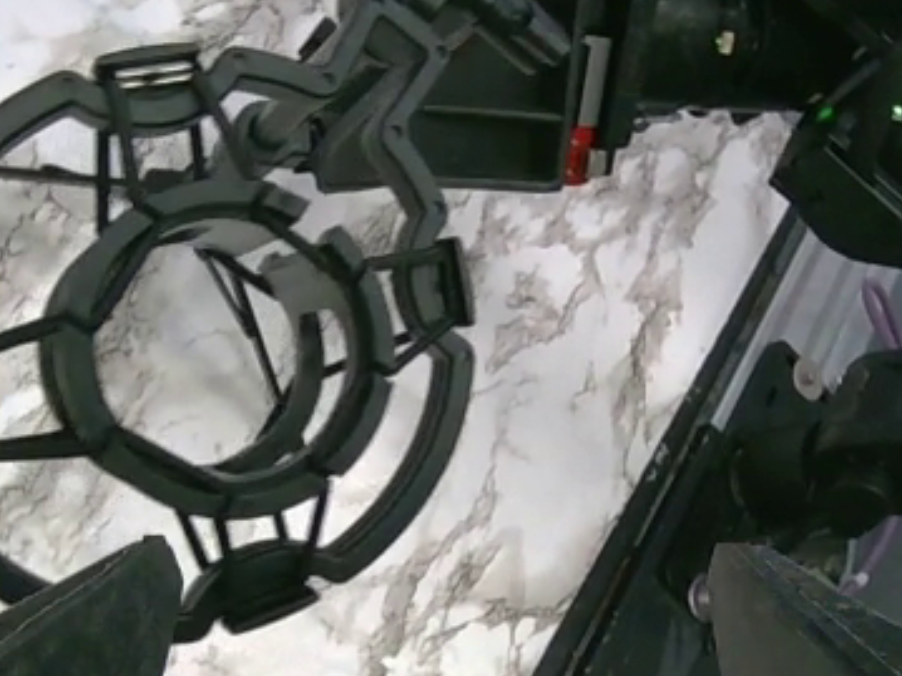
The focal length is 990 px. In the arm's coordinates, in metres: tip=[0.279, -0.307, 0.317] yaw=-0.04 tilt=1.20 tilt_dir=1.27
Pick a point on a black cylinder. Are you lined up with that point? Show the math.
Black cylinder: at (732, 43)
Spot straight below the gripper: (62, 649)
Offset right in the picture ≈ 0.154 m
Offset up in the picture ≈ 0.199 m
Picture right, in the arm's axes = (cos(yaw), sin(yaw)) = (cos(-0.04), sin(-0.04)) = (0.999, -0.040)
Picture up, in the arm's axes = (-sin(yaw), cos(yaw)) = (0.040, 0.999)
Move = offset right × picture right + offset up × picture up = 0.154 × (0.999, -0.040) + 0.199 × (0.040, 0.999) = (0.162, 0.193) m
New position = tip + move = (0.279, -0.307) + (0.162, 0.193) = (0.441, -0.114) m
Distance to move = √(0.162² + 0.193²) = 0.252 m
Lined up (within 0.02 m)? 0.252 ≥ 0.02, so no
